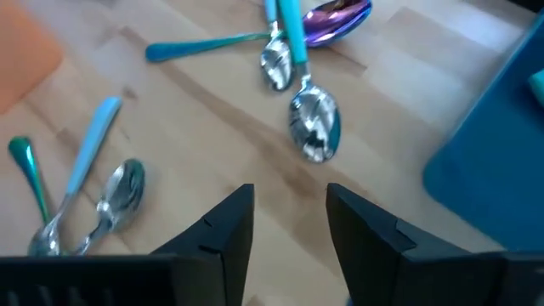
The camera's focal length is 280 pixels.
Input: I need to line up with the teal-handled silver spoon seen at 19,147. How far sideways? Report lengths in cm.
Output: 23.5 centimeters to the left.
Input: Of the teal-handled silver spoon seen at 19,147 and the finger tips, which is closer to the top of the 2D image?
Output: The teal-handled silver spoon seen at 19,147.
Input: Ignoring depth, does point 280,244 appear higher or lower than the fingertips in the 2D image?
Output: Lower.
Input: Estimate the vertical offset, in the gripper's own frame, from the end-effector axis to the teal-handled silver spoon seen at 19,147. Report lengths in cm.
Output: 2.6 centimeters down.
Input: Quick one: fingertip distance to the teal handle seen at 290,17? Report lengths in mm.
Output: ~191 millimeters.
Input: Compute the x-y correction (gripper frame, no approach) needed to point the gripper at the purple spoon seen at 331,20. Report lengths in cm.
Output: 3.9 centimeters to the right, then 7.7 centimeters up.
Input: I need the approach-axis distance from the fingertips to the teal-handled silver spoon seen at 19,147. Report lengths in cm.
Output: ~13.4 centimeters.
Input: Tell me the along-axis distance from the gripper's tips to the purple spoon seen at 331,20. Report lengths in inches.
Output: ~6.1 inches.
